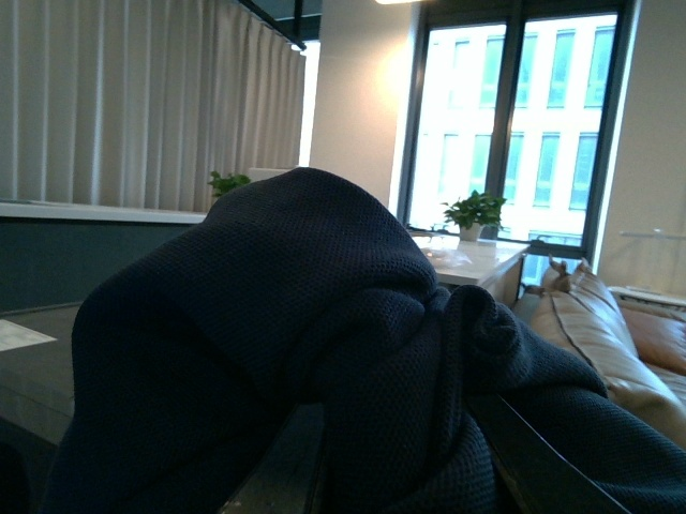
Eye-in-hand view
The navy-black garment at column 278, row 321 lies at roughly 0.086 m from the camera.
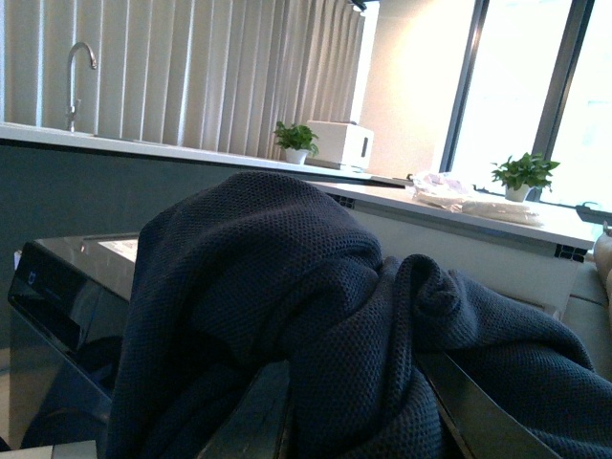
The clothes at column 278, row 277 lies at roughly 0.076 m from the camera.
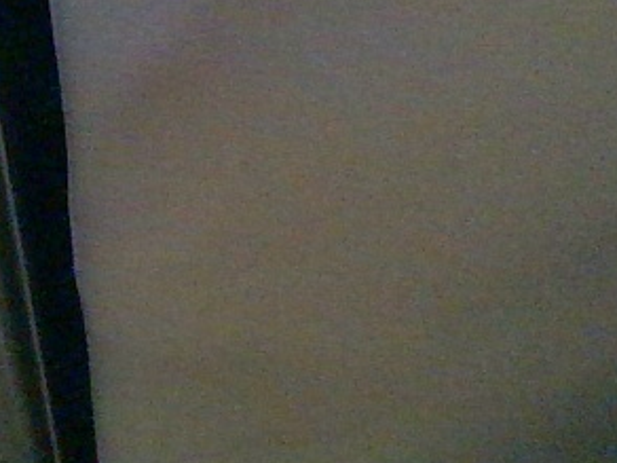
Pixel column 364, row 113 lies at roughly 0.324 m from the camera.
